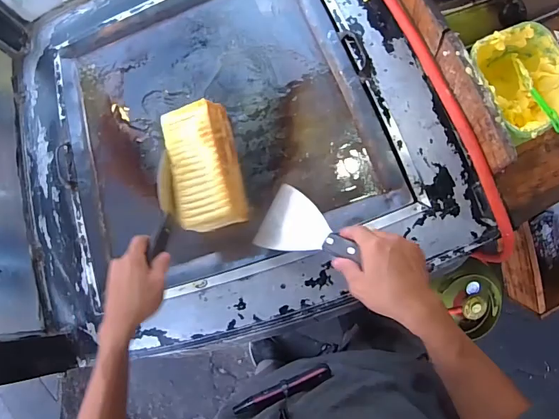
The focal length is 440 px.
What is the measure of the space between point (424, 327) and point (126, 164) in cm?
54.1

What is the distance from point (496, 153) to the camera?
1.683ft

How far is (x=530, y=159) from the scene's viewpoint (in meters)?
0.572

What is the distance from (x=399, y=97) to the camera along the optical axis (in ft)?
2.077

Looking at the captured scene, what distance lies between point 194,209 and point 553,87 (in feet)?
1.736

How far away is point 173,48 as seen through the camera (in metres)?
0.726

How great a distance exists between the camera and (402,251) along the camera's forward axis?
1.454 feet

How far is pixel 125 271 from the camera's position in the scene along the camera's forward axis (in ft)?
1.575

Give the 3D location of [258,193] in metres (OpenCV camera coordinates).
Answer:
(-0.032, -0.025, 0.660)

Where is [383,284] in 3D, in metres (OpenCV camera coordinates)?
(0.104, 0.078, 0.430)

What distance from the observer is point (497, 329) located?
131.7 cm

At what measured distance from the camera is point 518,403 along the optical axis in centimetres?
35.9

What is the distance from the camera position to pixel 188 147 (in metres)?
0.609

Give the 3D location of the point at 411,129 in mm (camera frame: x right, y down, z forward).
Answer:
(197, -111, 622)
